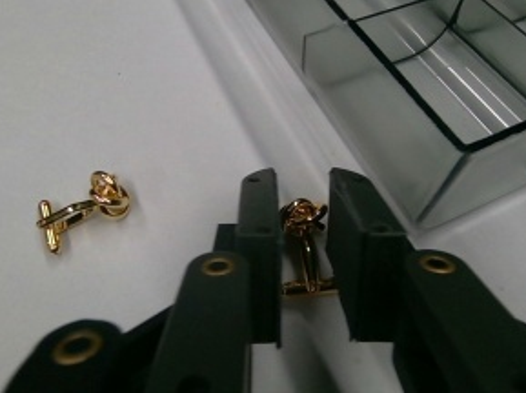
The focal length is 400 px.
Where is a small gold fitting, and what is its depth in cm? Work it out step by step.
Pixel: (110, 197)
Endpoints: (44, 230), (120, 188)
Size in the image = sqrt((120 - 44)^2 + (230 - 188)^2) = 87 px
Actual size ≈ 2.4 cm
Distance = focal length * actual size / size in the image = 400 * 2.4 / 87 = 11.0 cm
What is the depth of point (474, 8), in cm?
13.3
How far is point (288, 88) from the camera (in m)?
0.143
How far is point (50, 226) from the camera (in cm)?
11.0
